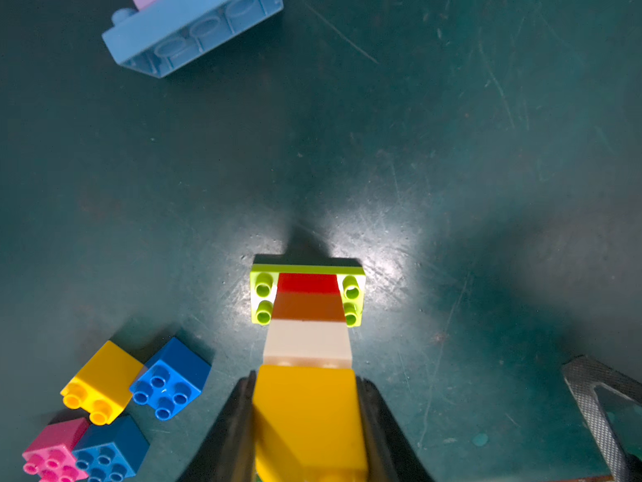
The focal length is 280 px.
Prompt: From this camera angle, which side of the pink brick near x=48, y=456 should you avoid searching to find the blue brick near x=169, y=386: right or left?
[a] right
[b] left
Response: b

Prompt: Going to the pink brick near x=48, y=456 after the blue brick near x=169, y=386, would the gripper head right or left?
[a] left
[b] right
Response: a

